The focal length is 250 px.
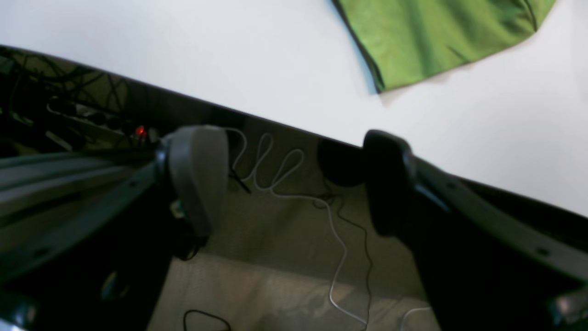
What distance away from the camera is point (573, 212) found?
0.672 feet

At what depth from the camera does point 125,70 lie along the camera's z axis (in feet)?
0.493

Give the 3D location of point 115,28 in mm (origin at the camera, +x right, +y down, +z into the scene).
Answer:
(-105, -81, 147)

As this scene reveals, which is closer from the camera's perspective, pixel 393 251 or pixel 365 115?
pixel 365 115

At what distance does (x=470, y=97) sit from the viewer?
18.0 centimetres

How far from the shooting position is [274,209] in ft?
3.169

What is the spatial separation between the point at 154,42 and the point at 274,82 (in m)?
0.076

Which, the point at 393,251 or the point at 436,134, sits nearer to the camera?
the point at 436,134

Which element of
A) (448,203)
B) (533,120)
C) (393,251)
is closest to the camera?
(448,203)

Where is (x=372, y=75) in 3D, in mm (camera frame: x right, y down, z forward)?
(53, -61, 171)

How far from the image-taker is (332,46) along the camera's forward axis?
165 mm

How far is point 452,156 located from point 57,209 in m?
0.282

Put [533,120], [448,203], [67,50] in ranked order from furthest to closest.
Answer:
1. [533,120]
2. [67,50]
3. [448,203]

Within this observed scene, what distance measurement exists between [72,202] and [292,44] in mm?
193

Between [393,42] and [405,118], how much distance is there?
0.170ft

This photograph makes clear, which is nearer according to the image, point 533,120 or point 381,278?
point 533,120

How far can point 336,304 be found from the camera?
1056mm

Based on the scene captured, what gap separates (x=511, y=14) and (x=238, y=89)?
194 millimetres

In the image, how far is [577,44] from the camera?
182 mm

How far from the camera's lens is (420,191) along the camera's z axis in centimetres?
7.2

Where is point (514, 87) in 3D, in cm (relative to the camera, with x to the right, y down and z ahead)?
(16.1, -5.7, 18.2)

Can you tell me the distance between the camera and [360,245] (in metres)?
1.033

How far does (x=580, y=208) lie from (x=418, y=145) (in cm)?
15.9
